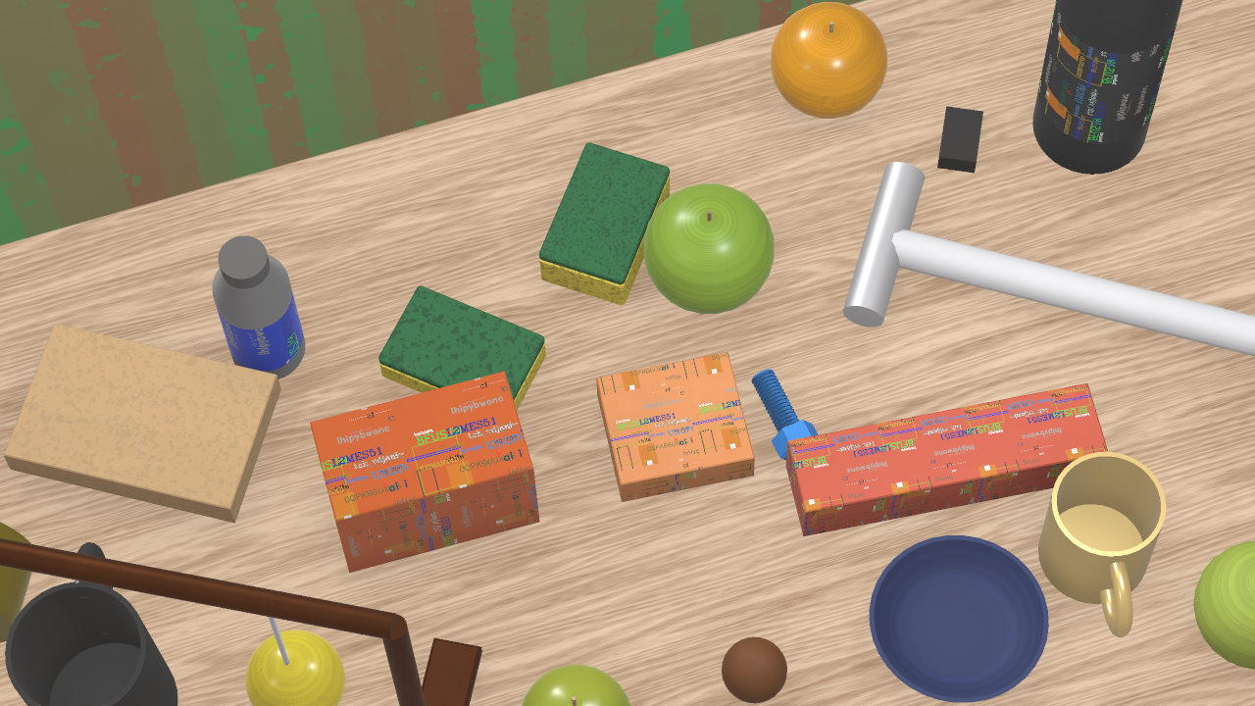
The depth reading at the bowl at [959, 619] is 1.8 m.
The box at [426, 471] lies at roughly 1.8 m from the camera.
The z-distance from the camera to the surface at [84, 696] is 1.7 m.
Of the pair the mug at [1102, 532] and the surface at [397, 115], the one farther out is the surface at [397, 115].
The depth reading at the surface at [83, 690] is 1.7 m.
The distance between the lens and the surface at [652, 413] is 1.9 m.
